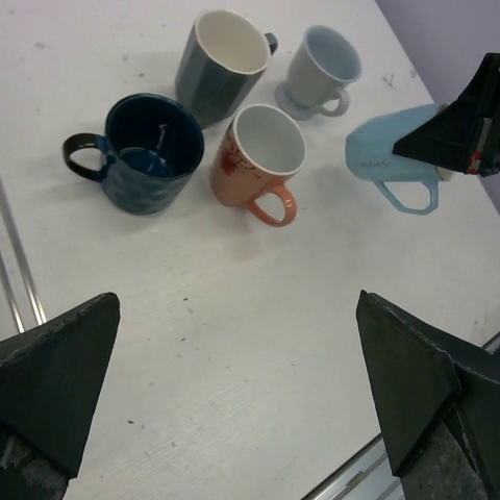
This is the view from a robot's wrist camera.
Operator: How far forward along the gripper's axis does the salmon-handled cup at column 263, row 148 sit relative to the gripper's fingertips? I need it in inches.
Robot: 11.5 inches
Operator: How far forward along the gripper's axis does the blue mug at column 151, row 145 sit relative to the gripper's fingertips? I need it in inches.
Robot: 11.3 inches
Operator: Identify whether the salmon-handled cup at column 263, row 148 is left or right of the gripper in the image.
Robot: Right
